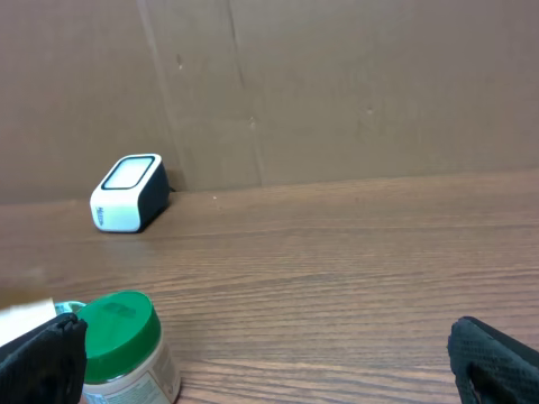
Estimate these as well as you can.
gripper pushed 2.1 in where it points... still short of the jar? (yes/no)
Yes
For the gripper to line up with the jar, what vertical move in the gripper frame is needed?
Down: 5.3 in
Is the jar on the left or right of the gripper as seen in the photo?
Left
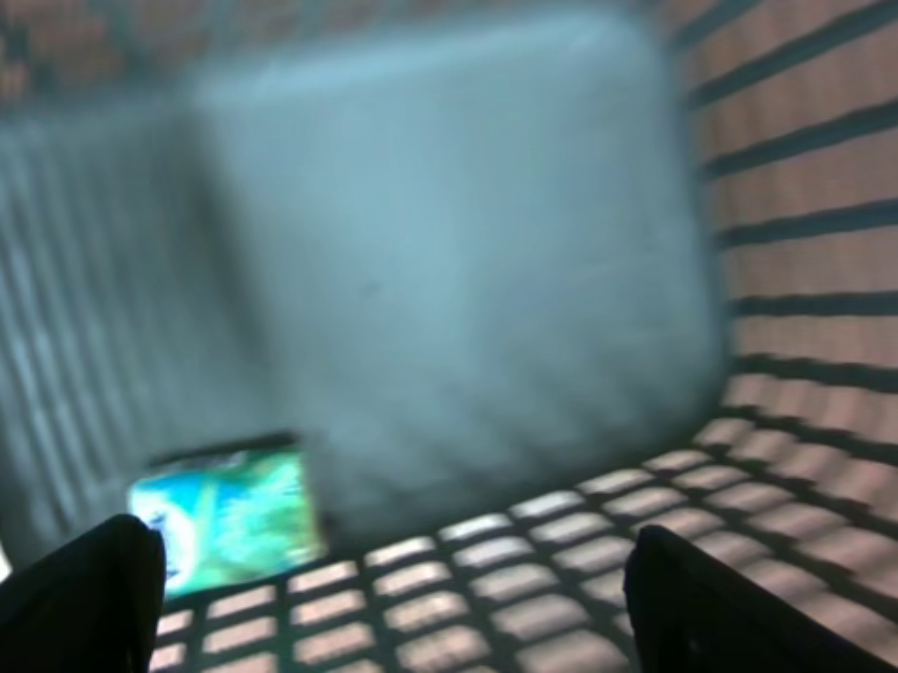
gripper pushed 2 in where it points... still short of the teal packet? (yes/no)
Yes
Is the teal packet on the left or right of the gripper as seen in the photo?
Left
